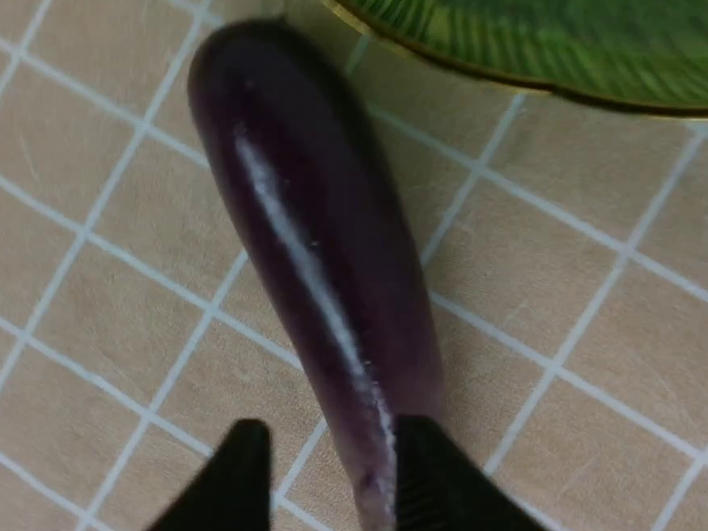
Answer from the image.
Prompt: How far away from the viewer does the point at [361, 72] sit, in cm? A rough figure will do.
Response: I'd estimate 23 centimetres.

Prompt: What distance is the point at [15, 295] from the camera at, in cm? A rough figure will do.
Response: About 24 centimetres.

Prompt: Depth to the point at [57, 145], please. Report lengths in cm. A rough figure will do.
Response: Maybe 24 centimetres.

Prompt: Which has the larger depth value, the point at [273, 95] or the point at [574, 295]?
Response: I think the point at [574, 295].

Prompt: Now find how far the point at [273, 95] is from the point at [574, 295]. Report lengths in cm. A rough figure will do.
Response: 11 centimetres or so.

